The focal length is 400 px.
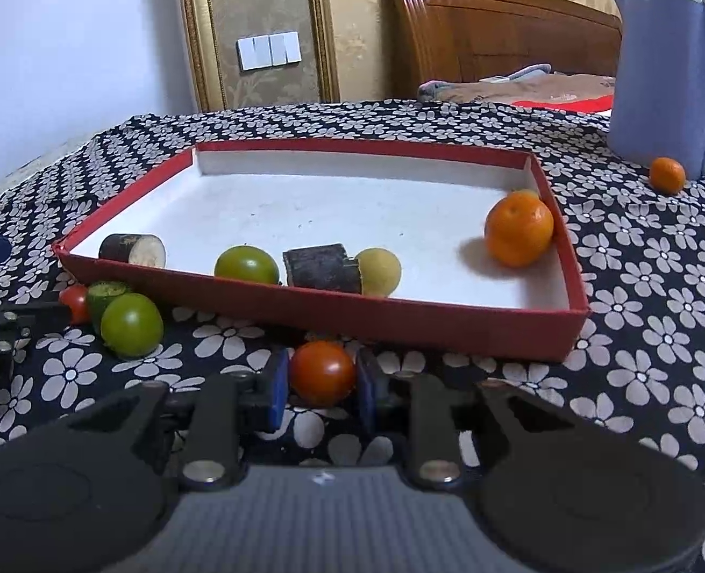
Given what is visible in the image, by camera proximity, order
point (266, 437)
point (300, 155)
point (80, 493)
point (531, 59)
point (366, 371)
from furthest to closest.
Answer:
point (531, 59), point (300, 155), point (266, 437), point (366, 371), point (80, 493)

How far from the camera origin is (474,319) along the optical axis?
0.163 metres

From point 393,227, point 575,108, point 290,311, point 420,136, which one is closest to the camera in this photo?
point 290,311

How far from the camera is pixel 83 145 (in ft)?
2.095

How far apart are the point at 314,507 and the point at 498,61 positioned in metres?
1.564

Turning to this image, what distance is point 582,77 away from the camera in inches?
52.04

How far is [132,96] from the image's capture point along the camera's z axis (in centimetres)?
88.3

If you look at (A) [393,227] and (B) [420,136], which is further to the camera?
(B) [420,136]

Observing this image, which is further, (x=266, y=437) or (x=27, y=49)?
(x=27, y=49)

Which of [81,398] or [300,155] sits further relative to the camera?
[300,155]

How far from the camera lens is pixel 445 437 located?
70 millimetres

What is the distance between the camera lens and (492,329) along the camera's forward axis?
0.165 metres

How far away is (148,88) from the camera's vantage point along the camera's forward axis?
2.945 feet

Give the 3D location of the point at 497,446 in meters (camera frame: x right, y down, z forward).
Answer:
(0.029, 0.031, 0.071)

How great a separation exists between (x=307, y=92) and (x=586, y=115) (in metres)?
0.791

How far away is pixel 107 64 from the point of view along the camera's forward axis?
0.797 metres

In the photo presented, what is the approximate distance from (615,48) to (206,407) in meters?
2.587

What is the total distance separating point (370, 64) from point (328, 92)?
0.657 ft

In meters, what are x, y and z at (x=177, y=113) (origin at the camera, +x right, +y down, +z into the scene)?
(-0.491, -0.485, 0.977)

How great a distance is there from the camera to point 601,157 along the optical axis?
392mm

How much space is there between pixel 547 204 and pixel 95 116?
1092 millimetres

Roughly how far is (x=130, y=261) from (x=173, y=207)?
128 millimetres

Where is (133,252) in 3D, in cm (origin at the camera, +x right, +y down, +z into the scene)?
(-13.2, -1.9, 21.6)
